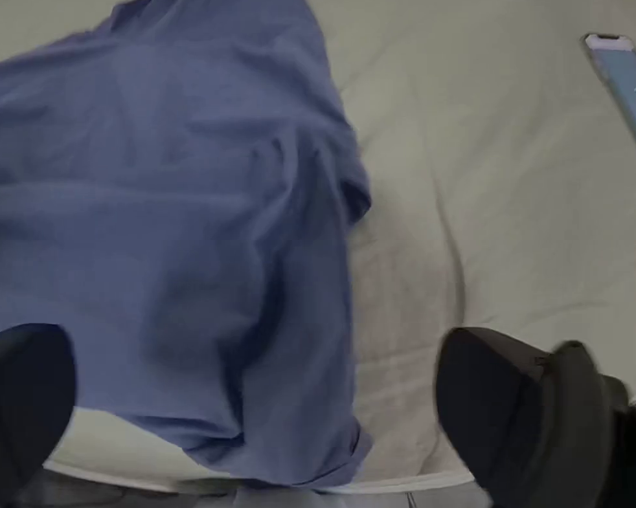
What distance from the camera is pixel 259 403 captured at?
17.7 cm

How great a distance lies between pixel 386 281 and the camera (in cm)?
19.5

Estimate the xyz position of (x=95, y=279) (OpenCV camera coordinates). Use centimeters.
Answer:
(-12.7, 2.1, 19.0)

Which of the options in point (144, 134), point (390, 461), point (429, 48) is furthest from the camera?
point (429, 48)

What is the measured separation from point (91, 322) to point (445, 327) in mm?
197

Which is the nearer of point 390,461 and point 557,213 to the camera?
point 390,461

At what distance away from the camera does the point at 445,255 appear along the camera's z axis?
0.199m

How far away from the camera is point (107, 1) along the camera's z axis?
0.294 meters

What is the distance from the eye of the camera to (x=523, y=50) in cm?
25.0

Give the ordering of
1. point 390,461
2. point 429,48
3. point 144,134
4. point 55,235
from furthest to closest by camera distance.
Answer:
point 429,48
point 144,134
point 55,235
point 390,461

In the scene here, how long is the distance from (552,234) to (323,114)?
0.538 feet

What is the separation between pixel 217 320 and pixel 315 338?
0.054 metres

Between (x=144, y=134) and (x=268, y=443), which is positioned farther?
(x=144, y=134)

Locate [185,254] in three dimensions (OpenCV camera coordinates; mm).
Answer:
(-73, 2, 198)

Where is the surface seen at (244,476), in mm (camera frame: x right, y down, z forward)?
(-33, 119, 173)

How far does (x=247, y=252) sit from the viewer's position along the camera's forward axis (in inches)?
8.17

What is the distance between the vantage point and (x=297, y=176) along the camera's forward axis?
0.205 m

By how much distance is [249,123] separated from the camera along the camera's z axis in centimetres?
21.6

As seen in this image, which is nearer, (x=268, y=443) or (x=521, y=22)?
(x=268, y=443)

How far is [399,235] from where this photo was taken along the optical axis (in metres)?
0.203

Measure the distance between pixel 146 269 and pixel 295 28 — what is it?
20.6 cm

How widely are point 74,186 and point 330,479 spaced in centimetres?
23.0

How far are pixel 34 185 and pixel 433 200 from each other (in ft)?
0.871
